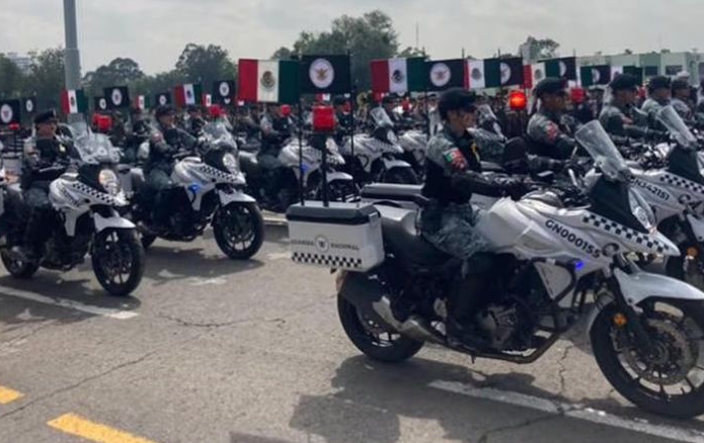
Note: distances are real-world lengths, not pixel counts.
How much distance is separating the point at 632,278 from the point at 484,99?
1091 centimetres

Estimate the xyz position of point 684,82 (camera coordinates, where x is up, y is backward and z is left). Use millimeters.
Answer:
(1973, -10972, -4707)

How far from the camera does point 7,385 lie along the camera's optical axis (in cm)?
512

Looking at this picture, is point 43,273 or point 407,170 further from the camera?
point 407,170

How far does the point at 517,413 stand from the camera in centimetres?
437

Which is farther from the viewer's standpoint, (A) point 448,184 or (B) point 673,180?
(B) point 673,180

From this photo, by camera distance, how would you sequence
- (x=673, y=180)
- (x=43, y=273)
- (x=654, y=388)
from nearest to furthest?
1. (x=654, y=388)
2. (x=673, y=180)
3. (x=43, y=273)

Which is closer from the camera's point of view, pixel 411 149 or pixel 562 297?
pixel 562 297

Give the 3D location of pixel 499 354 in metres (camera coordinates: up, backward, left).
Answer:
(-0.78, -4.58, -0.87)

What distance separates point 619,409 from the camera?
437cm

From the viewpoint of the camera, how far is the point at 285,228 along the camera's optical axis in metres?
10.9

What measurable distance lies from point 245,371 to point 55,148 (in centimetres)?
411

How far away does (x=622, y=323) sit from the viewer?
4.22 m

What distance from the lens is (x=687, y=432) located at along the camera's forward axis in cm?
403

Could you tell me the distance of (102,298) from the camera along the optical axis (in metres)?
7.34

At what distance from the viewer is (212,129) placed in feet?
31.2

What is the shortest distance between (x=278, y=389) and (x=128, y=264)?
301 cm

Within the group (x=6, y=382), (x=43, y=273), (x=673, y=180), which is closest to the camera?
(x=6, y=382)

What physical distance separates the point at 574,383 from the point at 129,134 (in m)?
9.59

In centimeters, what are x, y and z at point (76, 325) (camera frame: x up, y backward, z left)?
(-86, -653, 229)

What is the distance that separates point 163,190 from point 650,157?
5.48m

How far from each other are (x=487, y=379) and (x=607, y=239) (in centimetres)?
125

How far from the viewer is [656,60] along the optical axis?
41.0 m
